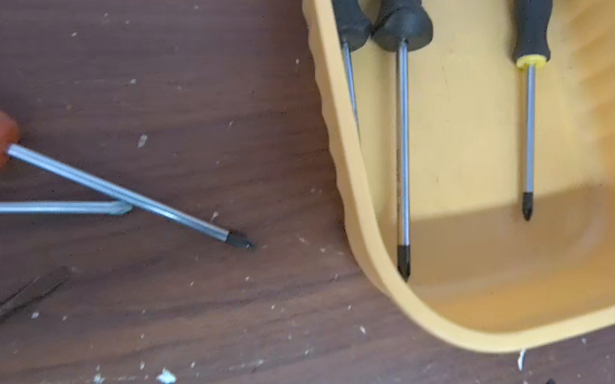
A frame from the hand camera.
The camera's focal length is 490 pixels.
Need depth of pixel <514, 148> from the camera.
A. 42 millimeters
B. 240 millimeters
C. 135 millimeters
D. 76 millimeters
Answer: B. 240 millimeters
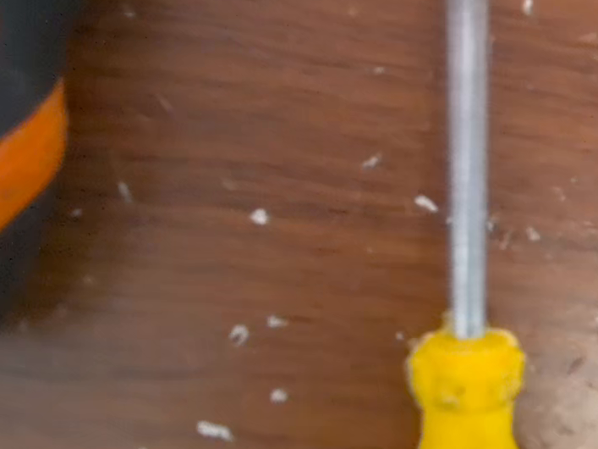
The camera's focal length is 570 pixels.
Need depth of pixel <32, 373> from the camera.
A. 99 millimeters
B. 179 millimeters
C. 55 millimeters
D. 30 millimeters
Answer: A. 99 millimeters
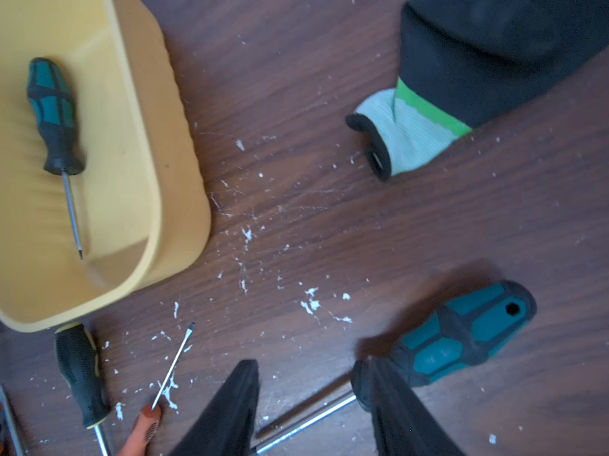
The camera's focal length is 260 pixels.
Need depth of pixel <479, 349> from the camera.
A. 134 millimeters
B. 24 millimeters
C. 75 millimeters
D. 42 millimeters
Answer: A. 134 millimeters
